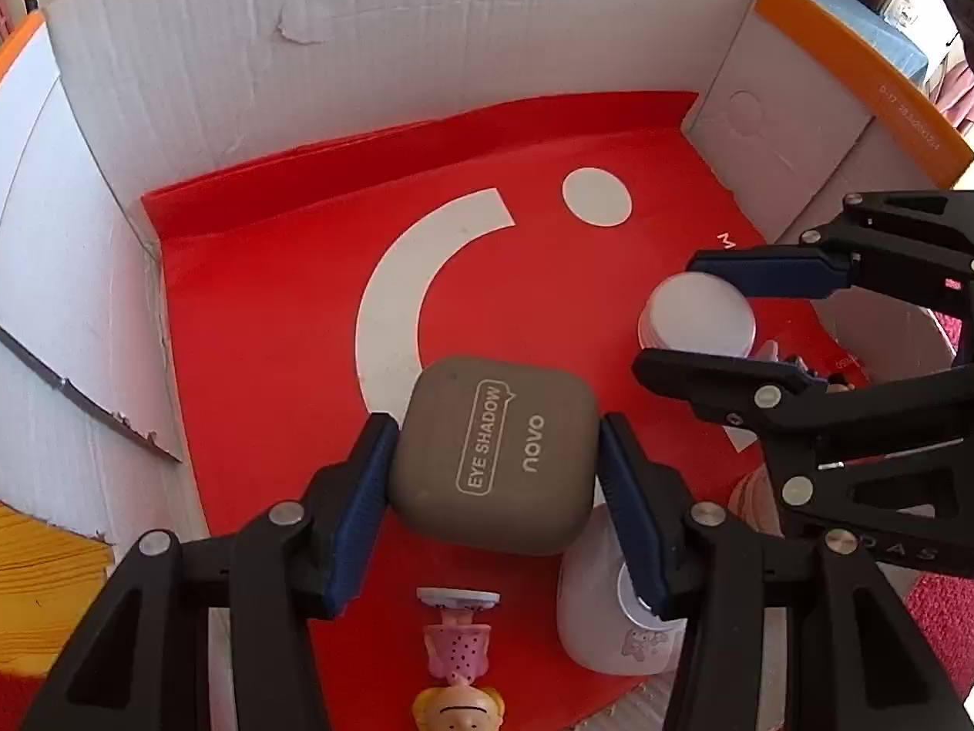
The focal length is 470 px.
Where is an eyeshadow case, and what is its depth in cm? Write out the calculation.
Position in the image: (494, 453)
Endpoints: (398, 442), (595, 469)
Apparent span = √((595 - 398)² + (469 - 442)²) = 199 px
Real span ≈ 4.6 cm
Depth = focal length · real span / apparent span = 470 · 4.6 / 199 = 10.9 cm
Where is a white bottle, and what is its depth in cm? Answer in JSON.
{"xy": [612, 610], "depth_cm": 9.6}
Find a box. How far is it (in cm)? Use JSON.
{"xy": [373, 24], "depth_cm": 12.9}
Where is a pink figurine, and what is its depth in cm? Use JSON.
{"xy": [458, 672], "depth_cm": 8.9}
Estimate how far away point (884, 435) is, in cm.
7.8
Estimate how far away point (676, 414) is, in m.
0.155
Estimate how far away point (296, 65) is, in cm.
12.7
